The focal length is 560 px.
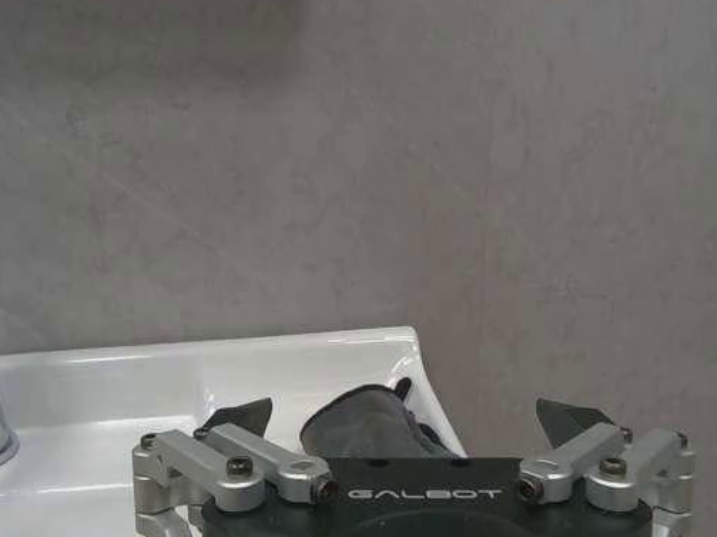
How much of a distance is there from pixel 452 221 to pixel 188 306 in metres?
0.278

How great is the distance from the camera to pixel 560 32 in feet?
1.742

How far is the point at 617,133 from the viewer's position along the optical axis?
572 mm

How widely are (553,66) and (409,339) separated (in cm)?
30.6

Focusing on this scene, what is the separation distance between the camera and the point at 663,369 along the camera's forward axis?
67.6 centimetres

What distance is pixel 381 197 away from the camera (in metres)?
0.552

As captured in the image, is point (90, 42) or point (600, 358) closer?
point (90, 42)

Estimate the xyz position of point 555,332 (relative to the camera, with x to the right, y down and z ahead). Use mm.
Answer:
(227, 74, 633)

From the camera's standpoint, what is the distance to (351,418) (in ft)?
1.468

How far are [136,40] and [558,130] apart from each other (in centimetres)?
40.2

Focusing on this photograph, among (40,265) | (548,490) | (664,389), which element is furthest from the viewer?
(664,389)

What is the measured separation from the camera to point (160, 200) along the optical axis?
0.520 m

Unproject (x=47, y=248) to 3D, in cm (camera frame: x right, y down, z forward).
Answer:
(-28.4, -1.8, 51.7)

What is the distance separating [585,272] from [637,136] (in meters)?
0.155

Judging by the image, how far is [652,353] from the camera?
66.5cm

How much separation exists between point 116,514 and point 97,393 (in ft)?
0.397

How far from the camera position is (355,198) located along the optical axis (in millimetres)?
549

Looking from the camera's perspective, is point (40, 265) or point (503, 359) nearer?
point (40, 265)

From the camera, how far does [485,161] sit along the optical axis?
0.558m

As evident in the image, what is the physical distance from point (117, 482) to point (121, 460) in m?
0.027

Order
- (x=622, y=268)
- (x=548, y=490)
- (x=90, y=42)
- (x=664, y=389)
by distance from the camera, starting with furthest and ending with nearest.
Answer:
(x=664, y=389)
(x=622, y=268)
(x=90, y=42)
(x=548, y=490)

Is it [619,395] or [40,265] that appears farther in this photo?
[619,395]

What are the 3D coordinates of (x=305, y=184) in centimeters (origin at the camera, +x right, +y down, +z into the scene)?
(-5.0, -8.0, 53.6)
